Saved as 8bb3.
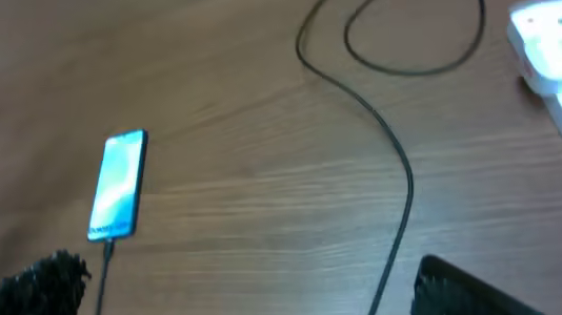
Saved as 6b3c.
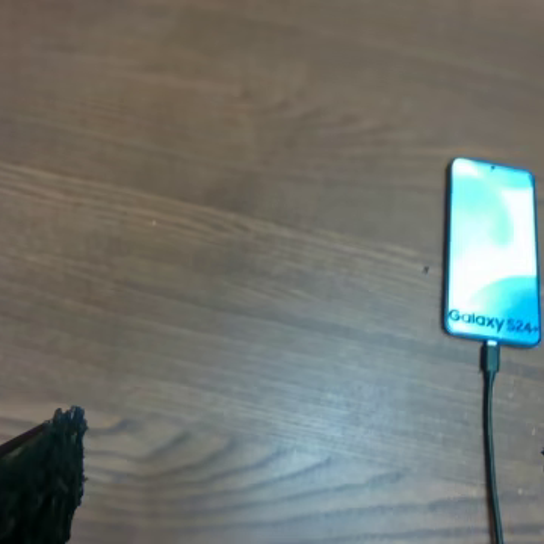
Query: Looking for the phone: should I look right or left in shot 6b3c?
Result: Right.
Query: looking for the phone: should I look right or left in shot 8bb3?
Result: Left.
